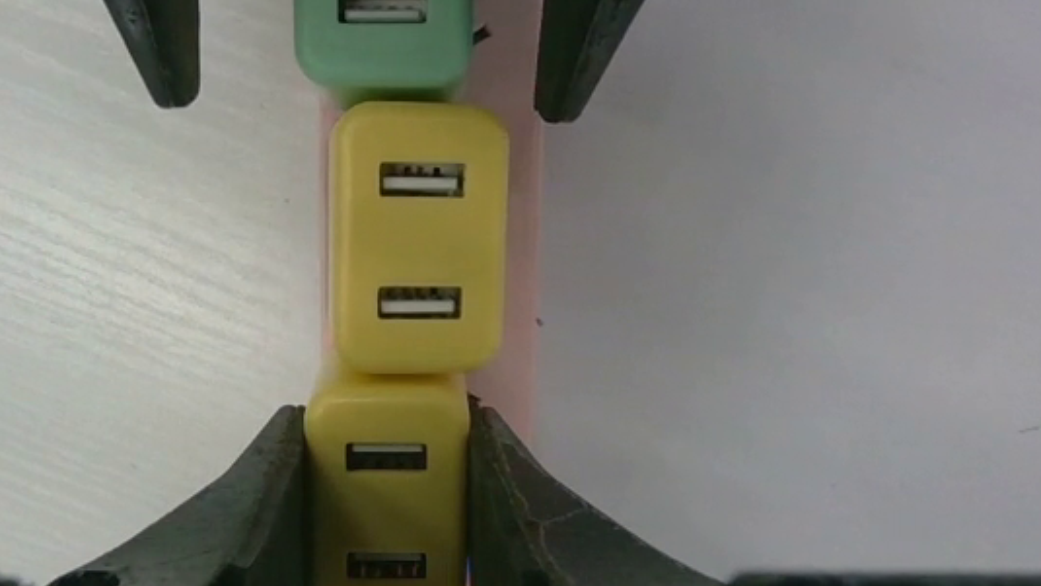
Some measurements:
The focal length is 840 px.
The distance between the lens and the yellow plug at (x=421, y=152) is 120 millimeters.
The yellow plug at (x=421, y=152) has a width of 25 millimeters.
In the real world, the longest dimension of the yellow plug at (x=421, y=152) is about 39 millimeters.
